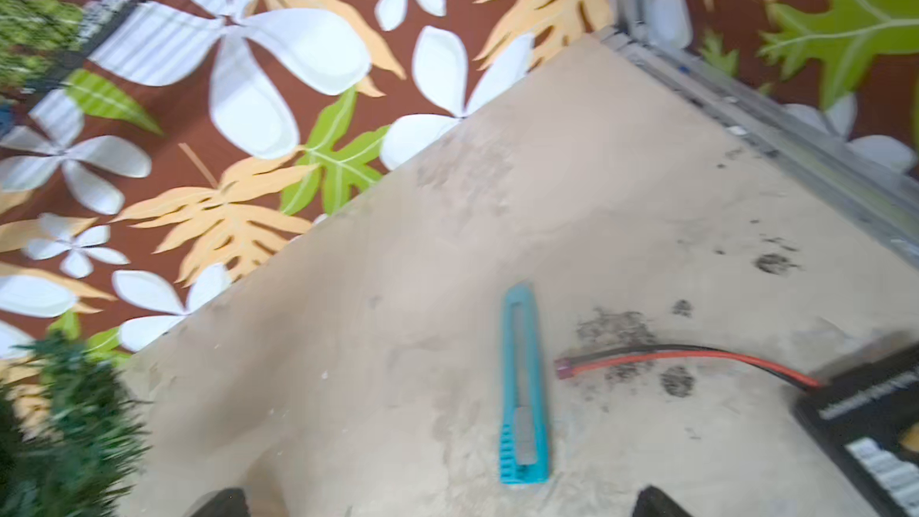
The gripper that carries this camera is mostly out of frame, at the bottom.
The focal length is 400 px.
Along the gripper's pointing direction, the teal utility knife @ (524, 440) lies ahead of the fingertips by 13.2cm.
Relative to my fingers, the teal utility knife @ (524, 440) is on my right.
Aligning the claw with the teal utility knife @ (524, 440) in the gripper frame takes 5.6cm to the right and 11.6cm down.
